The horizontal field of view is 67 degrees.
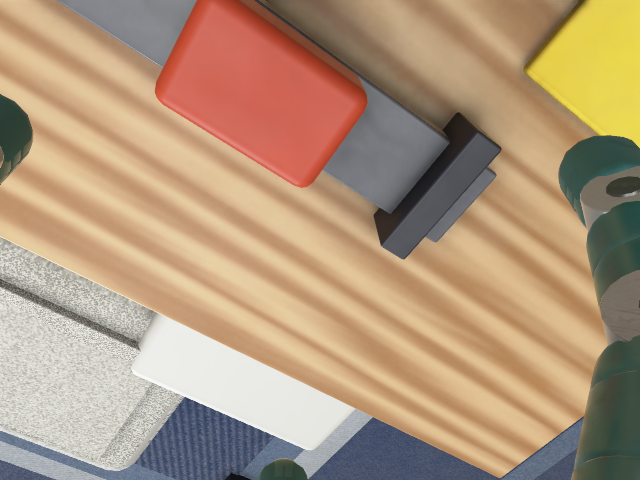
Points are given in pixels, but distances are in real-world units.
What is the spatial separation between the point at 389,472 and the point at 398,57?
170.1cm

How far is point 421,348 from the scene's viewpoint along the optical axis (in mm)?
403

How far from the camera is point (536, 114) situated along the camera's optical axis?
308 mm

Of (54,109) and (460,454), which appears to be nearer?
(54,109)

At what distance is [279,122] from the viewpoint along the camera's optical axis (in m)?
0.228

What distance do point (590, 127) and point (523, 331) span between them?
0.172 metres

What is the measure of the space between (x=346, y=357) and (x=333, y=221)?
0.425 feet

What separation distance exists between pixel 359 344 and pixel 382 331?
0.023 meters

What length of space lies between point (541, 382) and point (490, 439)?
0.081 m

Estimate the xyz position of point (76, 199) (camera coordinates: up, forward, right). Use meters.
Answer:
(0.028, 0.333, -0.169)

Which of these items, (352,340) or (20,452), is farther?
(20,452)

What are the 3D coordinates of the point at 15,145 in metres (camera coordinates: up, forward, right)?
(0.020, 0.103, -0.065)

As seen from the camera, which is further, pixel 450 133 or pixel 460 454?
pixel 460 454

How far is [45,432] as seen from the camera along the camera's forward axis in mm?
1064

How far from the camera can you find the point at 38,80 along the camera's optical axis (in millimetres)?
295

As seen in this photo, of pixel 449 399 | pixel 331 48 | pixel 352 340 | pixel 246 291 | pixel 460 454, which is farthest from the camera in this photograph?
pixel 460 454

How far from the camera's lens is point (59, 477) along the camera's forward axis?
5.504 ft

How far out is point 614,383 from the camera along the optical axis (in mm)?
63

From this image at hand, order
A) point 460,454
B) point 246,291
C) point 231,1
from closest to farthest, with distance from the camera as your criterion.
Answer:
point 231,1
point 246,291
point 460,454

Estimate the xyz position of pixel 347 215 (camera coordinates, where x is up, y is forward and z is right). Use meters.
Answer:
(0.017, 0.342, 0.020)

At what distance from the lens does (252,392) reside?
100.5 cm

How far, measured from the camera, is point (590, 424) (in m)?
0.062

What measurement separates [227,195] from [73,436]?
1.001 metres
